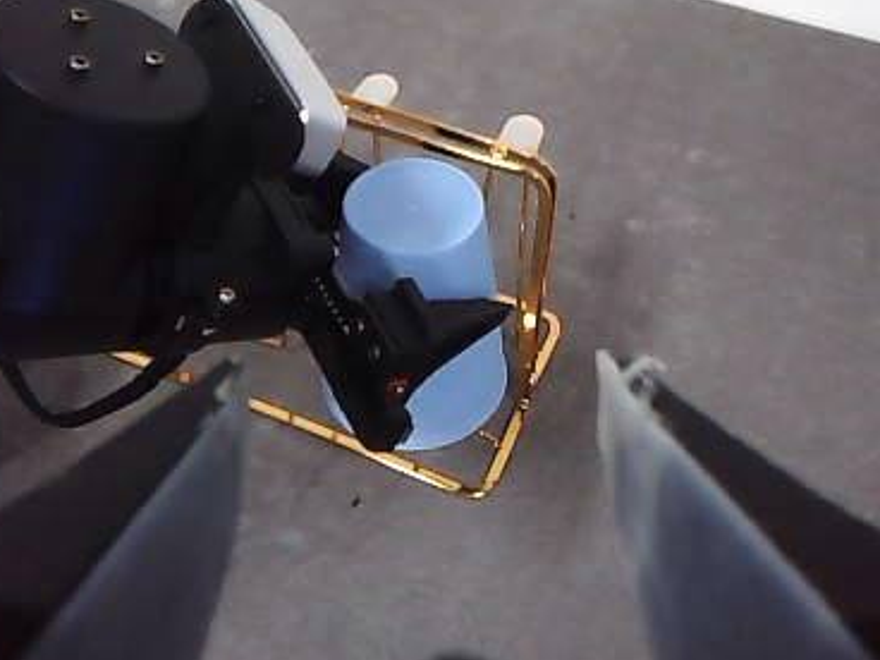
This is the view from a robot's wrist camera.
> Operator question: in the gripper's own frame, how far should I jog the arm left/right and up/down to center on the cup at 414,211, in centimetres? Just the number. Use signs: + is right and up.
[-0.9, -6.2]
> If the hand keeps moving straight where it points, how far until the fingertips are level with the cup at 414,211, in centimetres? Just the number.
21.1
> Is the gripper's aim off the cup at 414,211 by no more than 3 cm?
No.
